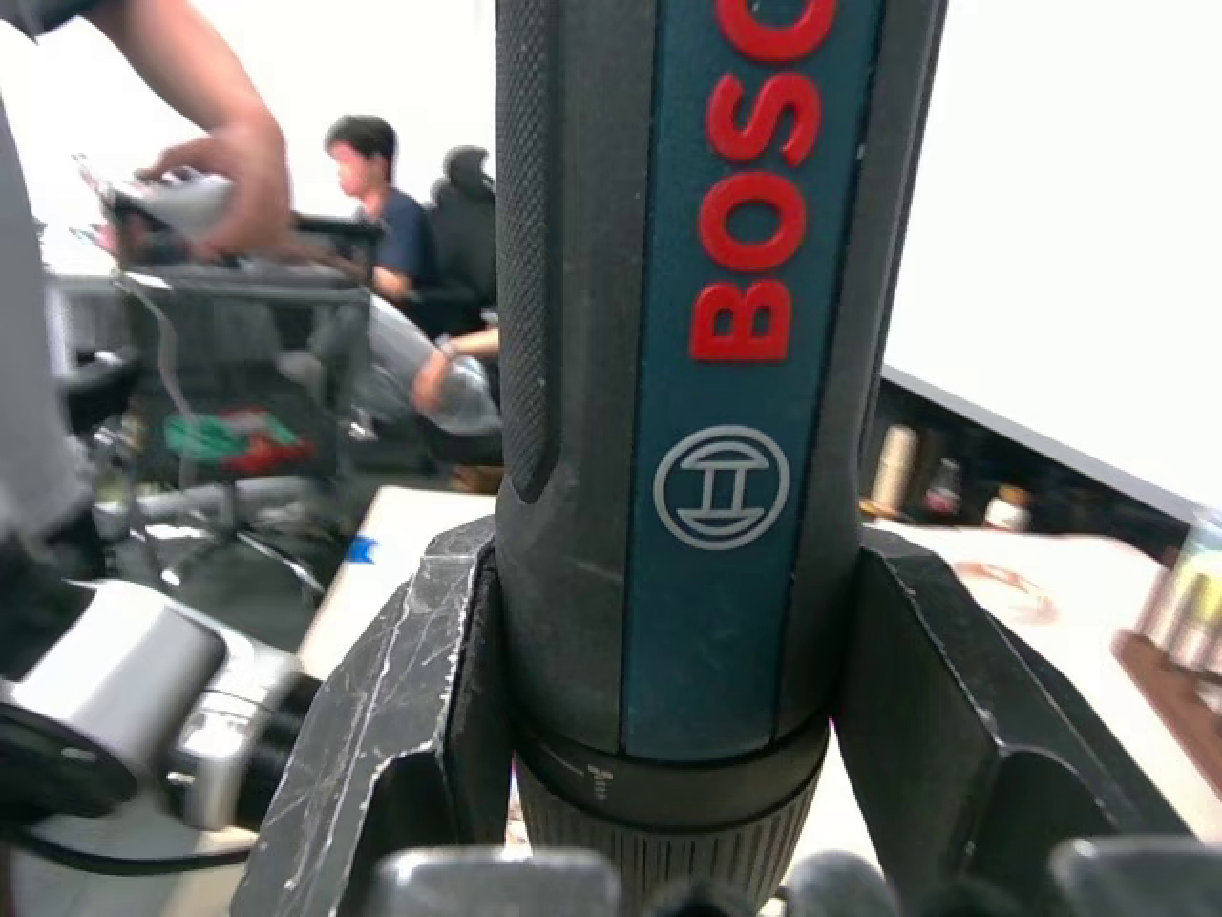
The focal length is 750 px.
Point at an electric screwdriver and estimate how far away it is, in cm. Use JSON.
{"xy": [701, 209], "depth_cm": 5.7}
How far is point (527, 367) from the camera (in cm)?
6.4
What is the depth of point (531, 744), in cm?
8.1
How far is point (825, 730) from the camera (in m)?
0.085
